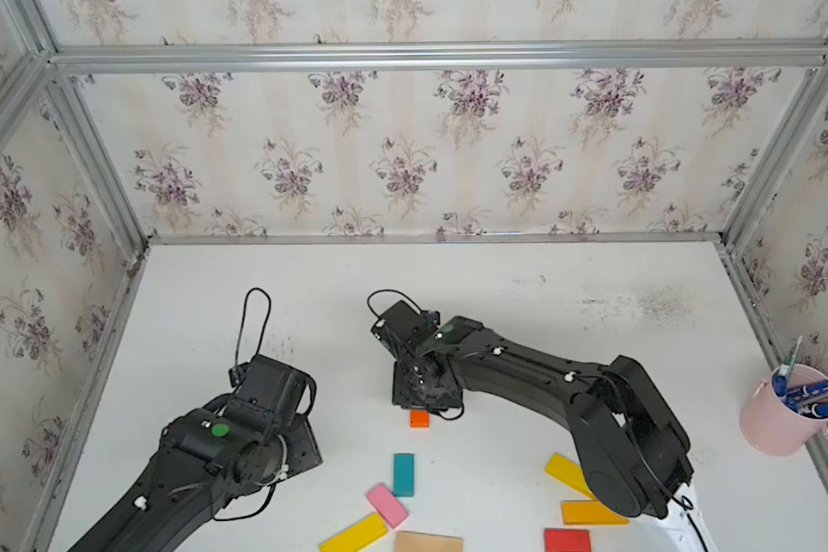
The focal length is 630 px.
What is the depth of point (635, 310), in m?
1.125
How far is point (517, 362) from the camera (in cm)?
66.3
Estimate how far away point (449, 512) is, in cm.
88.8
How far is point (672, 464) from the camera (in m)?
0.599
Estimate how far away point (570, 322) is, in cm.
110.9
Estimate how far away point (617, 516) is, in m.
0.606
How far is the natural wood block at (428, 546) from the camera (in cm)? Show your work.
Endpoints: (394, 542), (463, 551)
Real span ~ 9.4 cm
Span in pixels = sqrt((463 - 394)**2 + (551 - 542)**2) = 70 px
Distance = focal length * real span / span in pixels = 630 * 9.4 / 70 = 84.6 cm
